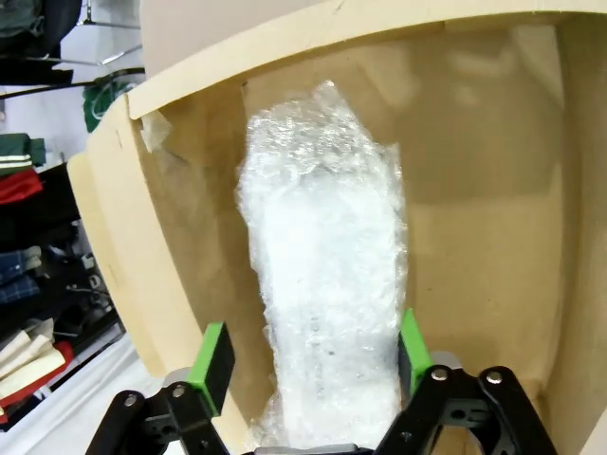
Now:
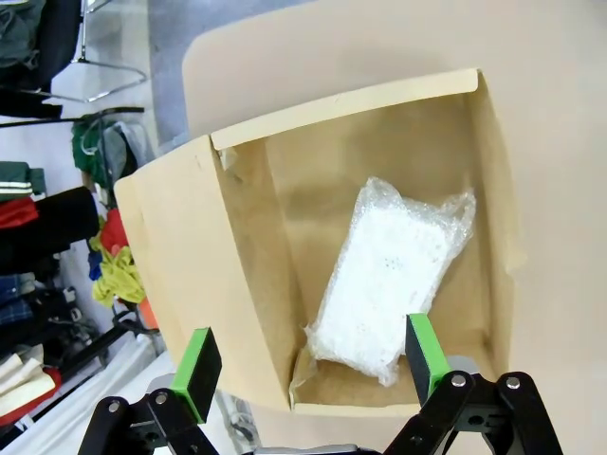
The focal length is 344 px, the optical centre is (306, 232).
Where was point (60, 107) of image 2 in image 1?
[71, 72]
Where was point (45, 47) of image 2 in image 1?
[50, 12]
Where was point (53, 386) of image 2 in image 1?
[63, 361]
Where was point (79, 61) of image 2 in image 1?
[85, 23]
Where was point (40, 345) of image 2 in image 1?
[50, 319]
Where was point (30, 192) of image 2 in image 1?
[30, 165]
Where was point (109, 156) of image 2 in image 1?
hidden
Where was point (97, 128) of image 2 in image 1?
[109, 91]
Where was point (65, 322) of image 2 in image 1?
[84, 290]
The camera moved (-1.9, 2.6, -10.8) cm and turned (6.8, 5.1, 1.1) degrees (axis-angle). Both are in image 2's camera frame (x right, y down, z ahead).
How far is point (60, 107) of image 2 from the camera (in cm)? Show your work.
In image 1: (71, 72)
Lens distortion: too large to triangulate
Estimated depth ≈ 131.2 cm
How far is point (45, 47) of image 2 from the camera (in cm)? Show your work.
In image 1: (50, 12)
Lens distortion: too large to triangulate
Estimated depth ≈ 100.1 cm
